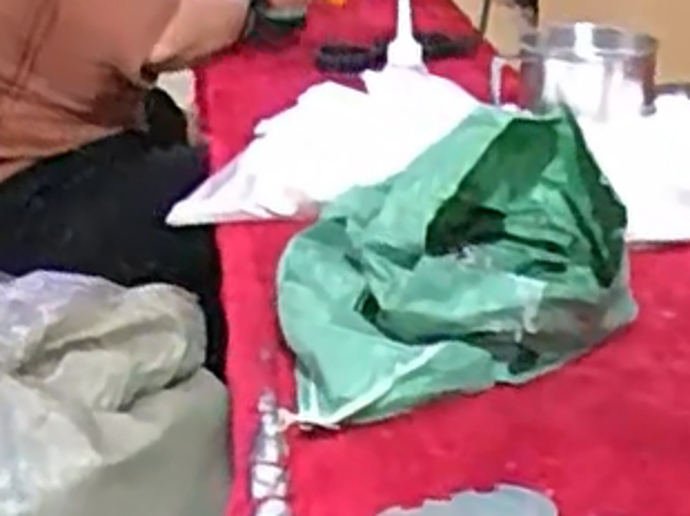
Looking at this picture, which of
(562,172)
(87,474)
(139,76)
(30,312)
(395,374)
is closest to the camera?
(395,374)

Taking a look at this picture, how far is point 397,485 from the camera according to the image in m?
0.683

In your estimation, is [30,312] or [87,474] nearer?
[87,474]

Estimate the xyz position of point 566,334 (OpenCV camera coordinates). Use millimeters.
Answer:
(139, 48, 786)

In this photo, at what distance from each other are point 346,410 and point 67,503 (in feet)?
1.298

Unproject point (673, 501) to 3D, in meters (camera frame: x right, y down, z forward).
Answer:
(0.176, 0.131, 0.666)

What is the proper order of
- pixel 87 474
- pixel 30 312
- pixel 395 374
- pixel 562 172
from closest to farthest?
1. pixel 395 374
2. pixel 562 172
3. pixel 87 474
4. pixel 30 312

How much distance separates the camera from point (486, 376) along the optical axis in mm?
783

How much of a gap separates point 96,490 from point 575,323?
0.484 meters

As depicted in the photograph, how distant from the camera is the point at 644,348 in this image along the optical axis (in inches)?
32.83

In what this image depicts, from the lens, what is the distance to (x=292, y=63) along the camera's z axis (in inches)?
63.01

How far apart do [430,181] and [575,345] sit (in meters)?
0.140

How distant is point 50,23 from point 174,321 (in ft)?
2.267

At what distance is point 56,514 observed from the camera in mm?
1025

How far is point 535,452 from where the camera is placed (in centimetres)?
71.9

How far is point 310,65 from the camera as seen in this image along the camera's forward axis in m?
1.590

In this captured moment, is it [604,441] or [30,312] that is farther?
[30,312]

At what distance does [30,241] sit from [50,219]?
0.123 feet

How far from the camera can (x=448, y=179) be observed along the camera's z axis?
795 millimetres

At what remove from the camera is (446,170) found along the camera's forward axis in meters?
0.798

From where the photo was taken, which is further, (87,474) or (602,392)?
(87,474)

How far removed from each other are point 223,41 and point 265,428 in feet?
3.054

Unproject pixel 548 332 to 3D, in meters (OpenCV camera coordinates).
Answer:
(0.127, 0.046, 0.779)
